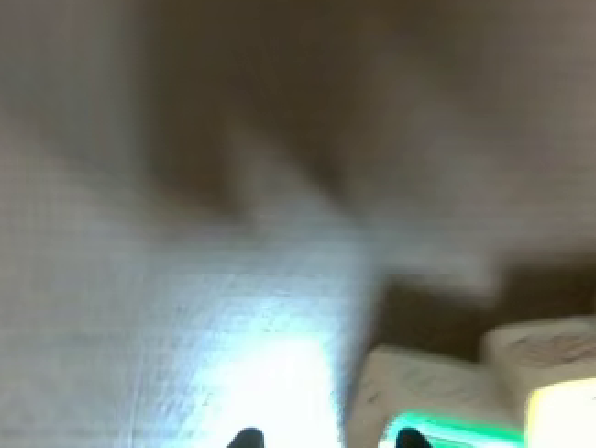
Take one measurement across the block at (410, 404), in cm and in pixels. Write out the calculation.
True size ≈ 3.7 cm
Opposite edges: (345, 436), (485, 368)
Size in the image = √((485 - 345)² + (436 - 368)²) = 156 px
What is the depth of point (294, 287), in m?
0.14
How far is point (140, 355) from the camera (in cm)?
13.9
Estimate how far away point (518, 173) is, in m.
0.14
